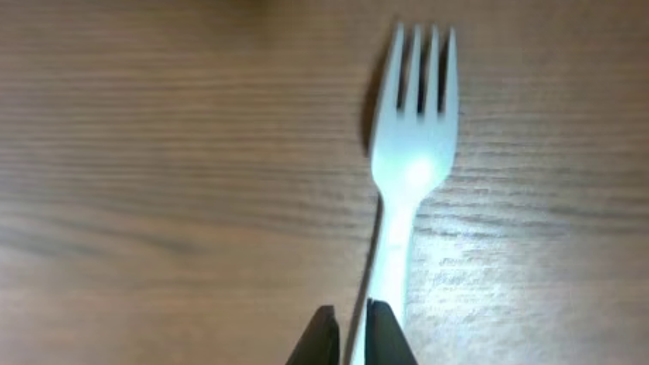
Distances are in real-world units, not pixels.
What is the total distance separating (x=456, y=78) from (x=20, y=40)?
13.0cm

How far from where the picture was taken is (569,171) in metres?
0.152

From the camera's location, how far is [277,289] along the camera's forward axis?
0.179 metres

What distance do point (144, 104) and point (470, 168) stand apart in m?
0.107

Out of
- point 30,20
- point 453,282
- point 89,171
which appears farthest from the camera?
point 453,282

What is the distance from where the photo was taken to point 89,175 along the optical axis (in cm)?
15.6

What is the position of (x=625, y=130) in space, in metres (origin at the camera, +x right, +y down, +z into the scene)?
(0.099, -0.017, 0.145)

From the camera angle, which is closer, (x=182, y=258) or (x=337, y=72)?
(x=337, y=72)

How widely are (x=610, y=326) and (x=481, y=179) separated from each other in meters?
0.094

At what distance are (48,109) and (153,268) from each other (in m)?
0.067

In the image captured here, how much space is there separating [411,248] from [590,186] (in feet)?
0.216

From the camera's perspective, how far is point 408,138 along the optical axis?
0.143m

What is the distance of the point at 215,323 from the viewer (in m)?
0.188

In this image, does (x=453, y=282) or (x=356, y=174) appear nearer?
(x=356, y=174)

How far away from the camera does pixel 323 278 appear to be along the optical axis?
0.577 ft

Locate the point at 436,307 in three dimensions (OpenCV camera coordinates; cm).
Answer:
(4.5, 5.0, 18.2)

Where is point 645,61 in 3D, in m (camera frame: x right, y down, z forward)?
(0.098, -0.037, 0.134)

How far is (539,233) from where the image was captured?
0.539 feet

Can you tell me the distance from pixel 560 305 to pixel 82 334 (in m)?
0.194

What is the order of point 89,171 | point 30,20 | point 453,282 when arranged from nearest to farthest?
point 30,20 < point 89,171 < point 453,282

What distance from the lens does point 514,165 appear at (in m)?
0.152

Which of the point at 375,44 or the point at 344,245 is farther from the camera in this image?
the point at 344,245

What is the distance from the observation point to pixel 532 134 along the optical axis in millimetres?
146
